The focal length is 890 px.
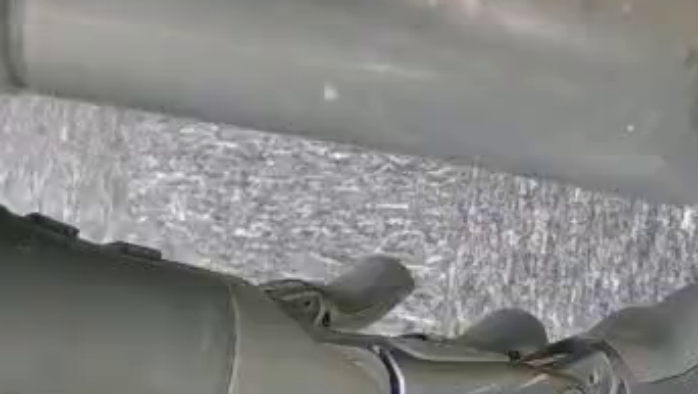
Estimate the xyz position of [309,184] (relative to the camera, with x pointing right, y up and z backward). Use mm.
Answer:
(-34, 13, -850)

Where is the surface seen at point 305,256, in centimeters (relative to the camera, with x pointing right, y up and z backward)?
(-3.7, -5.3, -85.2)

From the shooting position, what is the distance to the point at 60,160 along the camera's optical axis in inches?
44.35

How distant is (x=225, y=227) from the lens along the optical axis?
0.925m

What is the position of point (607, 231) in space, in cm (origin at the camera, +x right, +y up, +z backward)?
(19.2, -2.7, -64.4)

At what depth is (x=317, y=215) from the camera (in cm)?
84.3

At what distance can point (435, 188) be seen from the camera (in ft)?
2.466

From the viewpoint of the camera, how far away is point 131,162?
3.387ft

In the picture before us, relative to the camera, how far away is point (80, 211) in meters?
1.091

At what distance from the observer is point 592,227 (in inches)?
25.71

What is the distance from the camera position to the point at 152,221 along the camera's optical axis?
1003 millimetres

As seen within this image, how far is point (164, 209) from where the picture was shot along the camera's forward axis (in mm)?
990
